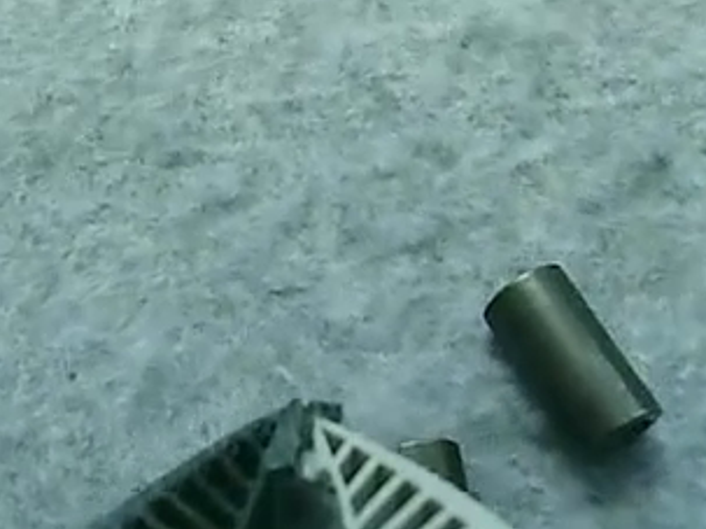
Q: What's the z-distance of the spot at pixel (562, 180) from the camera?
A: roughly 22.0 cm
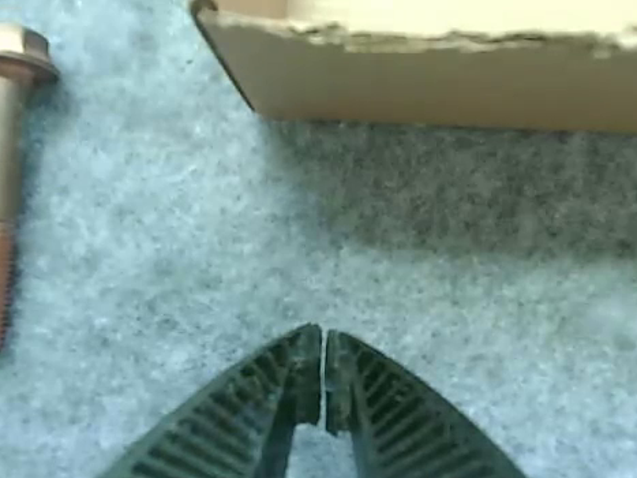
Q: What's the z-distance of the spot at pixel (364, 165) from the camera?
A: roughly 14.4 cm
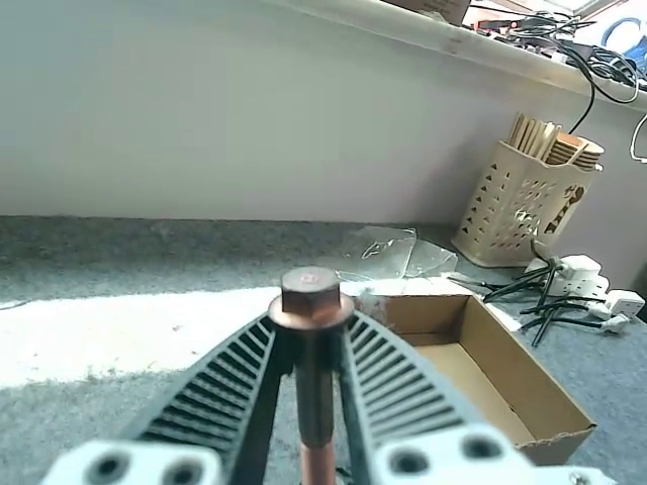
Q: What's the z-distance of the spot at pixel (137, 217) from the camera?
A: roughly 49.3 cm
